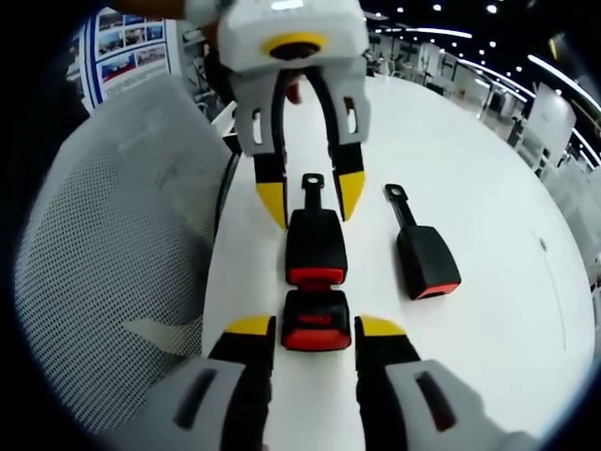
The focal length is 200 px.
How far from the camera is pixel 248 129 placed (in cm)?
11.9

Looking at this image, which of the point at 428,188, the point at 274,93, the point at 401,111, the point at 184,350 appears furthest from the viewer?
the point at 401,111

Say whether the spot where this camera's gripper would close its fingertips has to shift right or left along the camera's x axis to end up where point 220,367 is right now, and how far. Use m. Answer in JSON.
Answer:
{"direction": "left", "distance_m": 0.035}

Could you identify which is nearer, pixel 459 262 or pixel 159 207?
pixel 159 207

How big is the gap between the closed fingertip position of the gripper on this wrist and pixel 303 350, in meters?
0.028

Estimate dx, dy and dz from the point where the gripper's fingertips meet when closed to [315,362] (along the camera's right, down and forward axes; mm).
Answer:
(2, 42, 6)

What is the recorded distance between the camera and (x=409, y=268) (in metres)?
0.160

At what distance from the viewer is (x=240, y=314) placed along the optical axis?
154 mm

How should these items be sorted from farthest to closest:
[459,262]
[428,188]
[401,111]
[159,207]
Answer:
[401,111]
[428,188]
[459,262]
[159,207]

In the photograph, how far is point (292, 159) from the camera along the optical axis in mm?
288

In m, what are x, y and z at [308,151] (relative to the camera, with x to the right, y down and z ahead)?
(0.003, -0.126, 0.302)

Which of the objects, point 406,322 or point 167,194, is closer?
point 406,322

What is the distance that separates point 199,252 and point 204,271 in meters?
0.022

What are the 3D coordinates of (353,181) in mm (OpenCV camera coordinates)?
(35, -36, 143)

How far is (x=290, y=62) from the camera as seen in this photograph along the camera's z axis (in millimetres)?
87

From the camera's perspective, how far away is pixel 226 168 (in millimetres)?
272

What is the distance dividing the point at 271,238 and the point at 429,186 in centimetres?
24.5

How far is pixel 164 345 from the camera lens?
4.60 inches

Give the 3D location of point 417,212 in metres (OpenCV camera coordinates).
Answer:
(0.141, -0.022, 0.226)

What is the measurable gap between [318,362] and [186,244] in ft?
0.559

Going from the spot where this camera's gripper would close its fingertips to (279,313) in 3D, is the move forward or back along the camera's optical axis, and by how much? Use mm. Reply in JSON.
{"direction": "forward", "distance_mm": 30}

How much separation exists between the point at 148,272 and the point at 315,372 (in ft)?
0.532

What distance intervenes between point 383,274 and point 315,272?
7.3cm

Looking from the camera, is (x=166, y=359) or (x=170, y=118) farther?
(x=170, y=118)

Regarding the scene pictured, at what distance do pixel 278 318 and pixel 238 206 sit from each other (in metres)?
0.141

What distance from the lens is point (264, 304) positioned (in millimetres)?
160

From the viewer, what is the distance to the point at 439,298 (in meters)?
0.158
